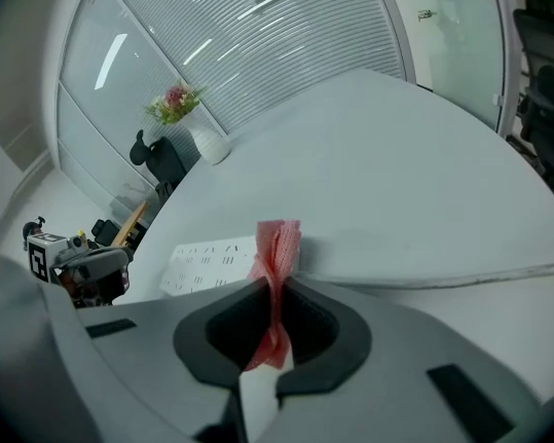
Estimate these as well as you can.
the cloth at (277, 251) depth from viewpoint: 10.4 cm
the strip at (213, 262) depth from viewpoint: 19.6 cm
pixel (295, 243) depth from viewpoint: 10.6 cm
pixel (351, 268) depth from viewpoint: 13.5 cm
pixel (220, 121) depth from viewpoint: 84.0 cm
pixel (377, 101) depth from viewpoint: 25.8 cm
